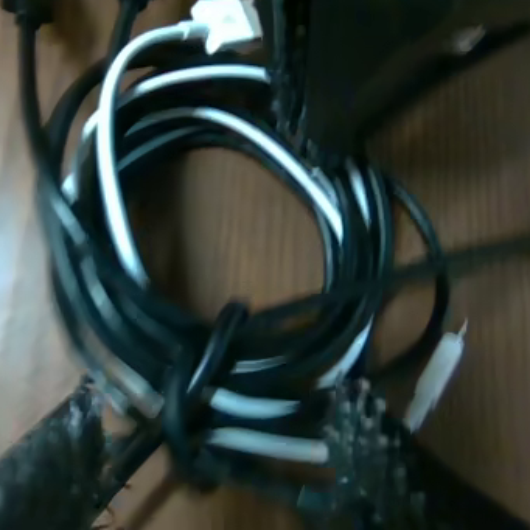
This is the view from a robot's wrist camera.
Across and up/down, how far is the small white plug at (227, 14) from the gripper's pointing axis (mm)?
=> right by 6 mm, up by 72 mm
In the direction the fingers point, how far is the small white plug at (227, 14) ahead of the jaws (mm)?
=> 90 mm
